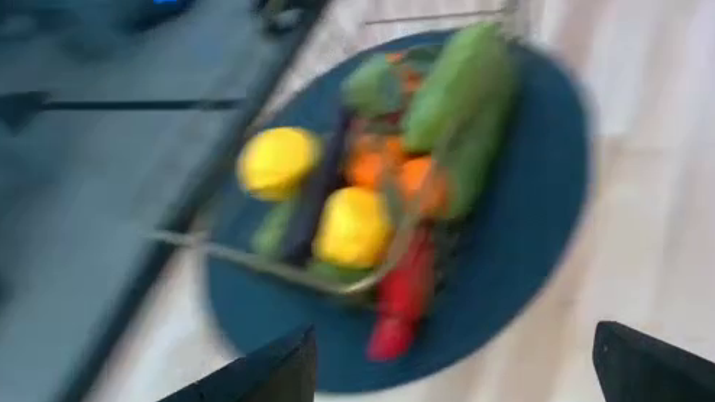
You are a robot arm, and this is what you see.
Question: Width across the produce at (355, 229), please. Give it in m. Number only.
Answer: 0.050

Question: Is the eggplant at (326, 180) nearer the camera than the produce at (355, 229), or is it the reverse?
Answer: produce

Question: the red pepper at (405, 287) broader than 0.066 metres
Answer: No.

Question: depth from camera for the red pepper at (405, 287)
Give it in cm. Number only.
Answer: 31.9

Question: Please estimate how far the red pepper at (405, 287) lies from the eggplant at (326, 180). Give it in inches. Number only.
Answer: 4.5

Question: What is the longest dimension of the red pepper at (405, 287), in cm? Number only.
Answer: 9.5

